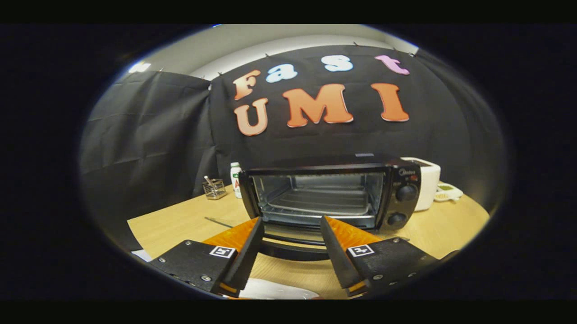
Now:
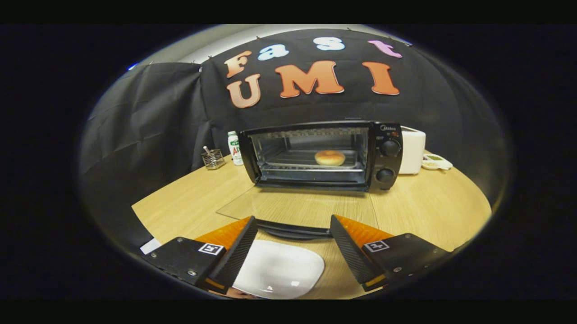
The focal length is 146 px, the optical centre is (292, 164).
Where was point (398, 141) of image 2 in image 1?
[416, 186]
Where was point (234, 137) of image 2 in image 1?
[237, 170]
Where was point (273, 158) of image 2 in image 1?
[276, 198]
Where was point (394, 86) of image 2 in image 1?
[404, 111]
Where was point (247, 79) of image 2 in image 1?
[254, 103]
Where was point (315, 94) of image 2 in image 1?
[323, 124]
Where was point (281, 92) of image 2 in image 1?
[289, 120]
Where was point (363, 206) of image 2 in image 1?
hidden
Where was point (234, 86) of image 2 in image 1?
[241, 110]
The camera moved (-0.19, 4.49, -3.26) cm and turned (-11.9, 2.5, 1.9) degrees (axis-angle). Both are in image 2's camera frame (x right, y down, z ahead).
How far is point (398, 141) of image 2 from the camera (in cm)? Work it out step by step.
In image 1: (416, 186)
Lens distortion: too large to triangulate
Depth by eye ≈ 21.4 cm
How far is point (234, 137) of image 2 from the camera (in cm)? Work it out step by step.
In image 1: (237, 170)
Lens distortion: too large to triangulate
Depth by eye ≈ 63.8 cm
